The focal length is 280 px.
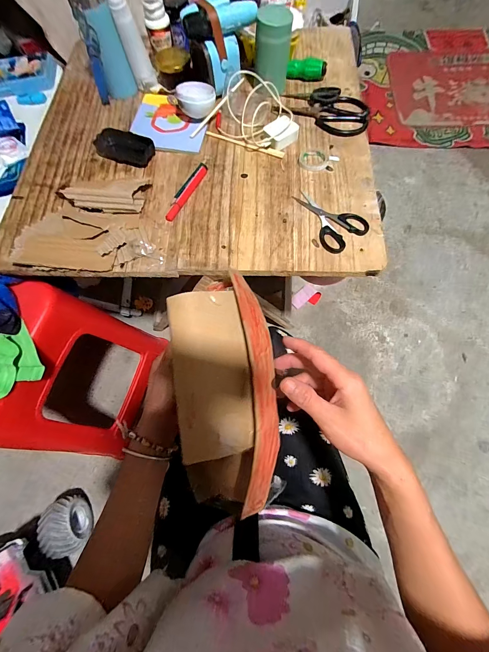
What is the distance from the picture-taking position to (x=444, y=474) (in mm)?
830

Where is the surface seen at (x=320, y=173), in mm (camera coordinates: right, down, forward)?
(139, -279, 516)

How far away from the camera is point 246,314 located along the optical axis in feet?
1.001

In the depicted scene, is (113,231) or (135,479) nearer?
(135,479)

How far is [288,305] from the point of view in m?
0.919

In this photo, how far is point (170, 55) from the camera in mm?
591

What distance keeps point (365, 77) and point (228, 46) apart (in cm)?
141.4

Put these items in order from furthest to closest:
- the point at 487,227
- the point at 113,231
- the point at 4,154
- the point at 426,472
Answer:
the point at 487,227 > the point at 426,472 > the point at 4,154 > the point at 113,231

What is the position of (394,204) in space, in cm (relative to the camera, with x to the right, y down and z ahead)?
(63.3, -51.2, 119.3)

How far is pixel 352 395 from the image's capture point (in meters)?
0.260

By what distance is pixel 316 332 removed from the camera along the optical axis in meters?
0.987

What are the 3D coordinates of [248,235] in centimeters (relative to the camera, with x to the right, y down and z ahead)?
(0.7, -15.0, 47.2)

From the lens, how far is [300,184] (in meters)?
0.508

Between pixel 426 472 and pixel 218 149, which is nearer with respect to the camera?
pixel 218 149

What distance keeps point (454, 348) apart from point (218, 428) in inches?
39.89

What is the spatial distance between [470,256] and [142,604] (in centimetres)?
139.3

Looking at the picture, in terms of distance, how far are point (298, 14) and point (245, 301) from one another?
2.139 feet

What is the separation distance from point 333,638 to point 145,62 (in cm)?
89.8

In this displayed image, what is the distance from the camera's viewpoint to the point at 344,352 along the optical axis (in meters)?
0.954

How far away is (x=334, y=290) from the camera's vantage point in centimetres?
103.8

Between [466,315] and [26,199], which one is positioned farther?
[466,315]

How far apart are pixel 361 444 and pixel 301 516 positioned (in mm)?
238

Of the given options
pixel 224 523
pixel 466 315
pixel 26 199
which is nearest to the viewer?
pixel 224 523
